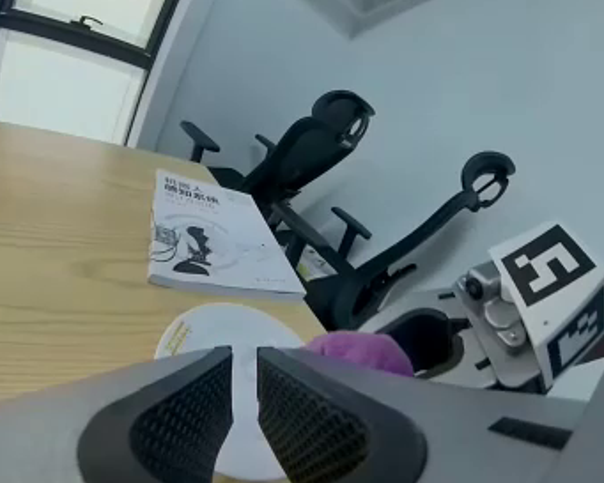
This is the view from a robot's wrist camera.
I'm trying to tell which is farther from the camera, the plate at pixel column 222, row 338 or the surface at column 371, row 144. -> The surface at column 371, row 144
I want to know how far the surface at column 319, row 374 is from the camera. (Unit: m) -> 0.087 m
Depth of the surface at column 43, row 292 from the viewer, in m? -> 0.151 m
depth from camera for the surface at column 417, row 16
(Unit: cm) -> 124.9 cm
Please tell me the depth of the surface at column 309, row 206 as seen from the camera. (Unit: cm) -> 174.1 cm
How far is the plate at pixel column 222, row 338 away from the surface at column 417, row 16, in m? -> 1.882 m
